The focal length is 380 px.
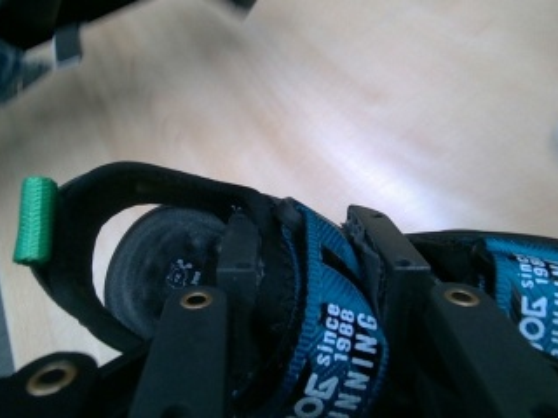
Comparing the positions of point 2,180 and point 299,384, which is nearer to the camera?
point 299,384

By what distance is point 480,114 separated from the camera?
9.06 inches

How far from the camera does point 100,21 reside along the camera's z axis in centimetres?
32.5

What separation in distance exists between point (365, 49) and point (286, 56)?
2.20 inches

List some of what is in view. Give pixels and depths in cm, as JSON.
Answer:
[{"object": "blue printed strap", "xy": [335, 321], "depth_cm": 7.6}]

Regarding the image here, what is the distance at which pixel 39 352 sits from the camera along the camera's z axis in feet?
0.619

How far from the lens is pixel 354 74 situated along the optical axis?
259 millimetres

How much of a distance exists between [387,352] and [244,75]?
235 millimetres

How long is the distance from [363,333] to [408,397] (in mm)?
16

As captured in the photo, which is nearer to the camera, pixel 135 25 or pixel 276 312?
pixel 276 312

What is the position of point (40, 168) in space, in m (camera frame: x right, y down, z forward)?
(-0.159, -0.027, 0.249)

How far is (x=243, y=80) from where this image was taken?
268 mm

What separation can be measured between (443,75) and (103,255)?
0.236 m

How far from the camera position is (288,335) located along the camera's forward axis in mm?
74

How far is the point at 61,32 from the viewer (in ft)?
1.038

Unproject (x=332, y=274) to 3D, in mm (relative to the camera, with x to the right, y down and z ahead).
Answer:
(12, 14, 83)

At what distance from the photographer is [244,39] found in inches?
11.46

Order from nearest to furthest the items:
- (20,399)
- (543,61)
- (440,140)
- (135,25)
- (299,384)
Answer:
(20,399) < (299,384) < (440,140) < (543,61) < (135,25)
